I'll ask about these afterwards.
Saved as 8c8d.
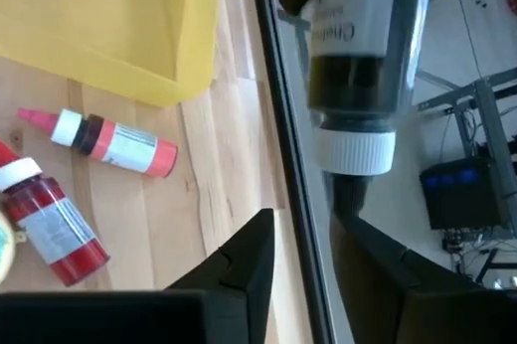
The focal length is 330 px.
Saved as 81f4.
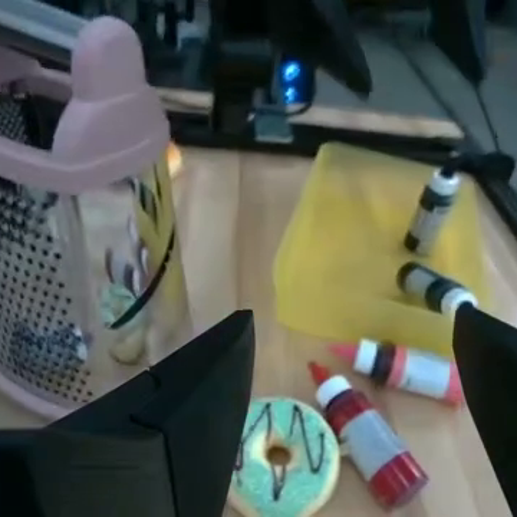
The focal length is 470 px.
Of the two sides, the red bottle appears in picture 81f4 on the right.
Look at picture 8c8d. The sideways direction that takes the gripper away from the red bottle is right.
